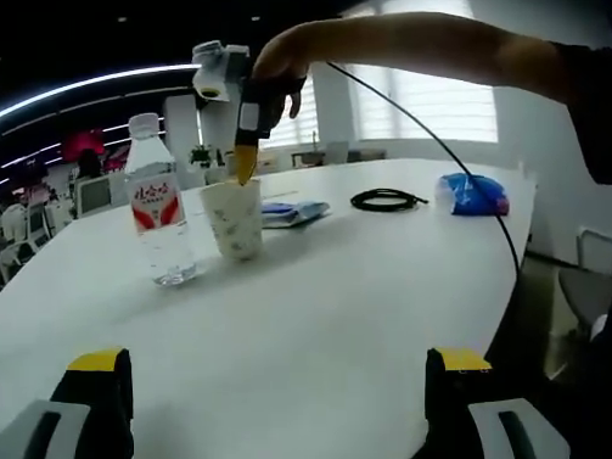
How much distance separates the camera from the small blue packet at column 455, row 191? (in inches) 15.0 inches
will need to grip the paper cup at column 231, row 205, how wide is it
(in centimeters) 5.7 centimeters
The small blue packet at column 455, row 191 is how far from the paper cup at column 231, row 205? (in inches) 14.9 inches
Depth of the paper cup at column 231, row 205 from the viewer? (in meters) 0.265 meters
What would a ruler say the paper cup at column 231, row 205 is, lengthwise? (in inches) 3.5 inches
